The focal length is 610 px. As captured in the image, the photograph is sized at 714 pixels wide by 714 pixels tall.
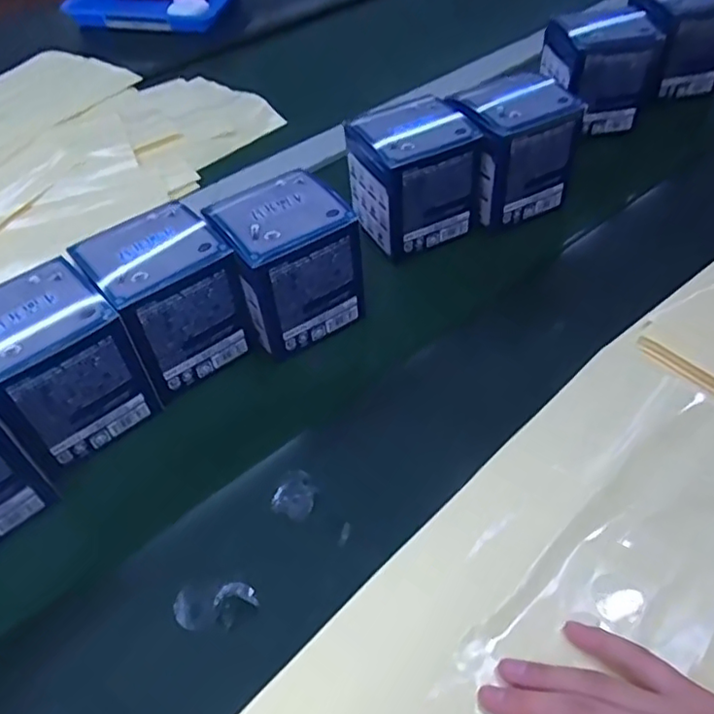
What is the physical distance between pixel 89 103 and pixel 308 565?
0.60m

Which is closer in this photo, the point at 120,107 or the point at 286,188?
the point at 286,188

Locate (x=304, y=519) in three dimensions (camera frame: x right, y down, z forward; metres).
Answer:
(-0.030, 0.094, 0.352)

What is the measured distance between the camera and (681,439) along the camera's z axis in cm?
37.4

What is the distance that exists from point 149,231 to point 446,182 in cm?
22.4

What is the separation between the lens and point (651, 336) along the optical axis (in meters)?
0.42

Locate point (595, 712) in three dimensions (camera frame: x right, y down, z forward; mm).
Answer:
(99, 148, 254)

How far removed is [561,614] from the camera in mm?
303

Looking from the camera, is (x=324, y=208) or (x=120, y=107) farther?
(x=120, y=107)

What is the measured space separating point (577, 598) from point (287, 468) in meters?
0.18

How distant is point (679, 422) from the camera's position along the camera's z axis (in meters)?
0.38

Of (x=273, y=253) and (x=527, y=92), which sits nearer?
(x=273, y=253)

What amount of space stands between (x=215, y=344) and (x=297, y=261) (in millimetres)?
86

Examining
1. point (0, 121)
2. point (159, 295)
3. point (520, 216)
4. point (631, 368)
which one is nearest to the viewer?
point (159, 295)

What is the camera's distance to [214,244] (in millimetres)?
388

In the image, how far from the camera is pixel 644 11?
55.7 centimetres

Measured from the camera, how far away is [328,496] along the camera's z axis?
0.36 meters

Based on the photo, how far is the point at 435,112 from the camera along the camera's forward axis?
1.579 feet

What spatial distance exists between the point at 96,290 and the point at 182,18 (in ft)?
2.00

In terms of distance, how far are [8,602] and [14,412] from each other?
5.31 inches

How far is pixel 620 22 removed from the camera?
1.863ft

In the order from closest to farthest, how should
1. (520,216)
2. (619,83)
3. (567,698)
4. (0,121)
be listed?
(567,698) < (520,216) < (619,83) < (0,121)

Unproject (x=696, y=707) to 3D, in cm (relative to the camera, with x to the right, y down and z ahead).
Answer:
(14.3, 14.8, 25.8)
